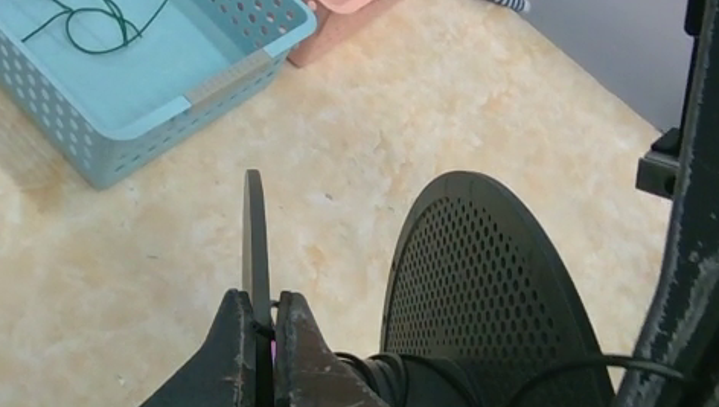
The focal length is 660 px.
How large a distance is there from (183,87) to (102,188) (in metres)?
0.120

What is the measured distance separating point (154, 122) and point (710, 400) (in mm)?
366

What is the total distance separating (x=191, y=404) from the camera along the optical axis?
0.082 meters

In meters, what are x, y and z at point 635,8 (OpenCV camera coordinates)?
(0.305, -0.218, 0.789)

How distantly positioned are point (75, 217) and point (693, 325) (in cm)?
42.1

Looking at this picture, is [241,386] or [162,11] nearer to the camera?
[241,386]

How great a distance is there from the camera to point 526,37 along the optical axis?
76.7 cm

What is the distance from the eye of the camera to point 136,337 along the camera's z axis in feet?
1.381

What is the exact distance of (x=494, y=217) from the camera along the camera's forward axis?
195mm

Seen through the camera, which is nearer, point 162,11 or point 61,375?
point 61,375

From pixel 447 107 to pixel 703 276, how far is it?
562 millimetres

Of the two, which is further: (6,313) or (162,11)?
(162,11)

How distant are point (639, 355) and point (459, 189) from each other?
0.348 ft

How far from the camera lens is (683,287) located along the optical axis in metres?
0.106

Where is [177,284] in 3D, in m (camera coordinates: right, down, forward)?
(-0.129, 0.057, 0.452)

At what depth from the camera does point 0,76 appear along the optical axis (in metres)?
0.454

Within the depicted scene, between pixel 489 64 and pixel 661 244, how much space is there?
246 mm

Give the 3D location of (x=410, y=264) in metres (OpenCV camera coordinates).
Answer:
(0.017, 0.022, 0.240)

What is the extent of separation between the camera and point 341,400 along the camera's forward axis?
8.7 centimetres

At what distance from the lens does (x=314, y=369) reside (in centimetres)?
9.8

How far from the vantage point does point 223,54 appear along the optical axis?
1.868 feet

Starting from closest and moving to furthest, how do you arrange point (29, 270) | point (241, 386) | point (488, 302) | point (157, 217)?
point (241, 386) → point (488, 302) → point (29, 270) → point (157, 217)

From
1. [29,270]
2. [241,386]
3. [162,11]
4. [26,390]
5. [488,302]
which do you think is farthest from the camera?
[162,11]
